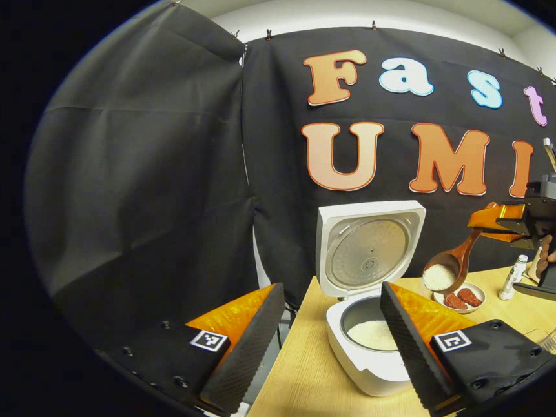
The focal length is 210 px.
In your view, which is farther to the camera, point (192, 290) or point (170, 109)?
point (192, 290)

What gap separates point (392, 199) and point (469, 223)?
1.753 feet

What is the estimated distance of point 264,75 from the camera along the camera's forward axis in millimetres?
809

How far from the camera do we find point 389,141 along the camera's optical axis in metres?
0.655

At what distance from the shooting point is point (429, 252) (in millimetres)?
681

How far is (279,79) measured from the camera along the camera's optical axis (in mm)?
799

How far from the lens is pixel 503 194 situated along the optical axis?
46.4 centimetres

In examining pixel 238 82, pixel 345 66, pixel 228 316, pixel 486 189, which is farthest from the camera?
pixel 238 82

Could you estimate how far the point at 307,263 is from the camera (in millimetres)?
1027

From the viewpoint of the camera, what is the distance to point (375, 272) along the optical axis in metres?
0.407

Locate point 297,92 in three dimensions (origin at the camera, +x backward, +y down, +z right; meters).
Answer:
(-0.771, -0.571, 0.051)

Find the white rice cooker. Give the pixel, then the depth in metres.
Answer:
(369, 356), 0.248 metres

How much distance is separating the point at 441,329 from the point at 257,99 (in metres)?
1.029

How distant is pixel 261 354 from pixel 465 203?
2.930 ft

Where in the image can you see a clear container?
(554, 336)

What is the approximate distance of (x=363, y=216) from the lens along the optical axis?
33.7cm

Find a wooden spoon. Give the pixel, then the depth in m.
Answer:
(454, 264), 0.210 m

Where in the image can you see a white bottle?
(511, 277)

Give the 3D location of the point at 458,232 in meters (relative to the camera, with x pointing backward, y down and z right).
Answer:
(-0.603, 0.125, 0.730)

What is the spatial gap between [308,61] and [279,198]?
750 mm
